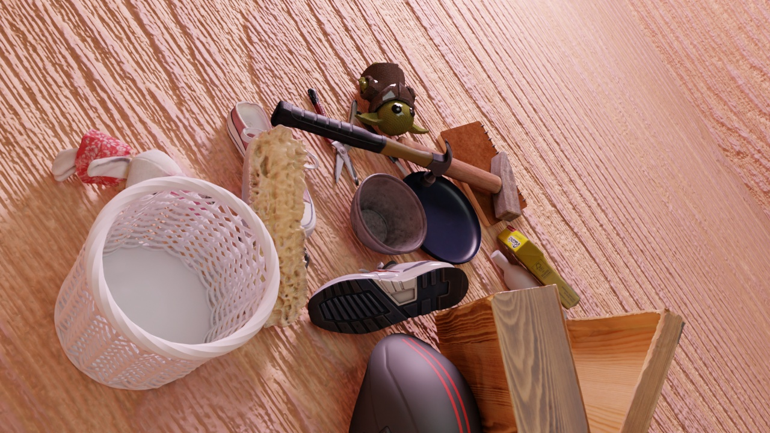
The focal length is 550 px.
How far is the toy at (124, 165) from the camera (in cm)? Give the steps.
Opposite edges: (54, 160), (185, 174)
True span ≈ 16.3 cm
Span in the image = √((185 − 54)² + (174 − 160)²) = 132 px
Depth = focal length × true span / span in the image = 550 × 16.3 / 132 = 67.9 cm
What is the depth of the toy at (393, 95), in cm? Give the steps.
Opposite edges: (393, 63), (393, 136)
True span ≈ 14.2 cm
Span in the image = 136 − 63 = 73 px
Depth = focal length × true span / span in the image = 550 × 14.2 / 73 = 107.0 cm
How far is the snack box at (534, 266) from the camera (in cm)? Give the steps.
Opposite edges: (503, 230), (578, 303)
True span ≈ 21.4 cm
Span in the image = √((578 − 503)² + (303 − 230)²) = 105 px
Depth = focal length × true span / span in the image = 550 × 21.4 / 105 = 112.1 cm
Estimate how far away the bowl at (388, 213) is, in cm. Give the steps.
Opposite edges: (387, 174), (387, 254)
True span ≈ 13.7 cm
Span in the image = 254 − 174 = 80 px
Depth = focal length × true span / span in the image = 550 × 13.7 / 80 = 94.2 cm
